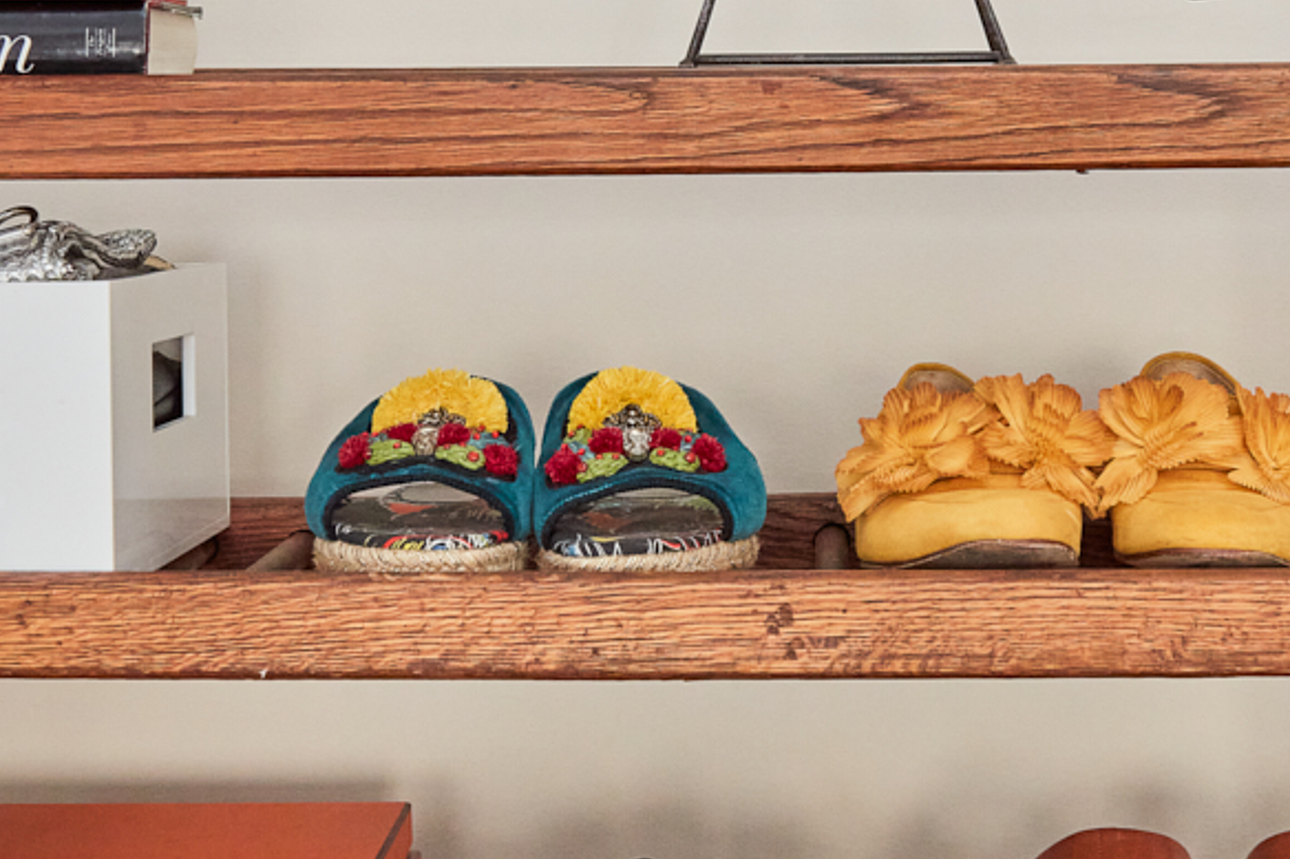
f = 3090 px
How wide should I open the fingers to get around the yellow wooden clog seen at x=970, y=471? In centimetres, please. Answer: 10.6cm
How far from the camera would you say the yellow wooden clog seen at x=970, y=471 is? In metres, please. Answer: 1.224m
